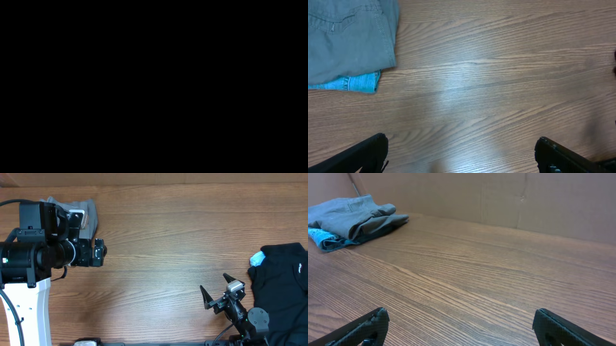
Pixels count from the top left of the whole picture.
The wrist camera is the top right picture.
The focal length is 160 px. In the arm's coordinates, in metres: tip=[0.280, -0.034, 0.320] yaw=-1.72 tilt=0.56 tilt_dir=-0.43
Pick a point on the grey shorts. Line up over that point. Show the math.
Grey shorts: at (349, 39)
Spot straight below the gripper: (441, 108)
Offset right in the picture ≈ -0.190 m
Offset up in the picture ≈ 0.145 m
Picture right, in the arm's axes = (cos(yaw), sin(yaw)) = (cos(-1.72), sin(-1.72)) = (-0.149, -0.989)
Picture up, in the arm's axes = (-sin(yaw), cos(yaw)) = (0.989, -0.149)
Move = offset right · picture right + offset up · picture up = -0.190 · (-0.149, -0.989) + 0.145 · (0.989, -0.149) = (0.172, 0.166) m
Goal = tip + move = (0.280, -0.034) + (0.172, 0.166) = (0.452, 0.132) m
Distance to move = √(0.172² + 0.166²) = 0.239 m
Lined up before moving (within 0.02 m)? 0.239 ≥ 0.02, so no
